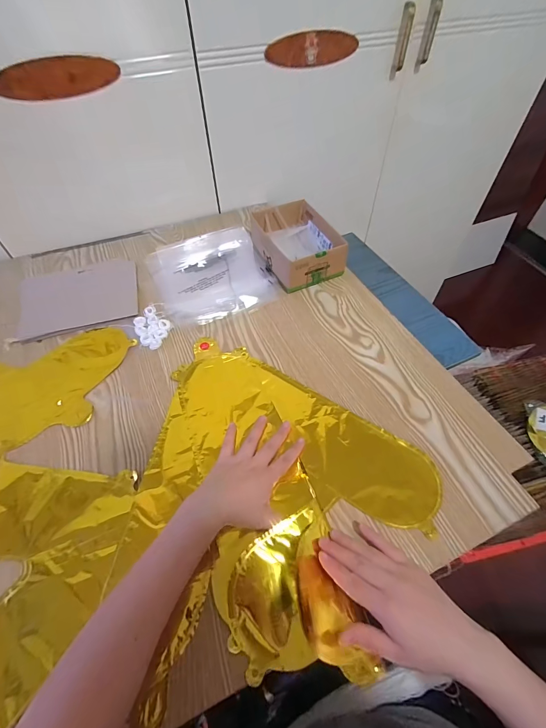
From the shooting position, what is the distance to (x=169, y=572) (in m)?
0.305

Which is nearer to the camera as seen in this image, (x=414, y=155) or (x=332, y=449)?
(x=332, y=449)

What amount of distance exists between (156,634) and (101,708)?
0.053 m

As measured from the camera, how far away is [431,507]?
0.385 m

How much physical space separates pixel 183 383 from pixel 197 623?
0.955 feet

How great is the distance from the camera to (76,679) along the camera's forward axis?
0.240 m

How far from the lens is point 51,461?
1.411 ft

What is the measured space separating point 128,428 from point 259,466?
0.649ft

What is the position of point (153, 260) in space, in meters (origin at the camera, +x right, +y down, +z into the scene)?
(-0.254, -0.219, 0.685)

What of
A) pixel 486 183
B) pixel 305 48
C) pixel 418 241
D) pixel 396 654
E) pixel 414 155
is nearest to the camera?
pixel 396 654

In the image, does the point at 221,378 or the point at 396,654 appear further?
the point at 221,378

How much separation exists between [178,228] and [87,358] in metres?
0.402

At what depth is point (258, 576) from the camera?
33.4 centimetres

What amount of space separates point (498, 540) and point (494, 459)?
0.976 ft

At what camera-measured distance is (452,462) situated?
41.6cm

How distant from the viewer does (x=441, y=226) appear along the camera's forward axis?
134.8cm

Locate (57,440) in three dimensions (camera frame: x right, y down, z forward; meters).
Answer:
(-0.299, 0.105, 0.449)

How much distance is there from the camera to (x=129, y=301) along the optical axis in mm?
604

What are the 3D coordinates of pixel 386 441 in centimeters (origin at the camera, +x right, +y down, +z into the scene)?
(15.3, 10.4, 43.5)

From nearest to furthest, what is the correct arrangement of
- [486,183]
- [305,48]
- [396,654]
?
[396,654] → [305,48] → [486,183]

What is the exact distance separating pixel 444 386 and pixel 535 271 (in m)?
2.161

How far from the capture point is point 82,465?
1.398ft

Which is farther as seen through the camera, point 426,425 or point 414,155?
point 414,155
